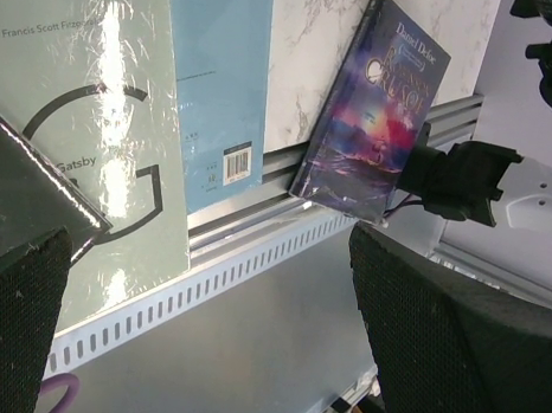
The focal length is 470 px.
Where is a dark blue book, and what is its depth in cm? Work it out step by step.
Location: (393, 68)
Edges: (333, 207), (413, 22)
Apparent span = √((413 − 333)² + (207 − 22)²) = 202 px
Real span ≈ 21.4 cm
Distance from the camera = focal length × real span / apparent span = 470 × 21.4 / 202 = 49.8 cm
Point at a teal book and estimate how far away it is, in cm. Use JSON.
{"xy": [68, 56], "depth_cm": 24.6}
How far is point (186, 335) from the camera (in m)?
0.45
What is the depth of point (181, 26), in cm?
30.6
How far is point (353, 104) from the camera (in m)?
0.47
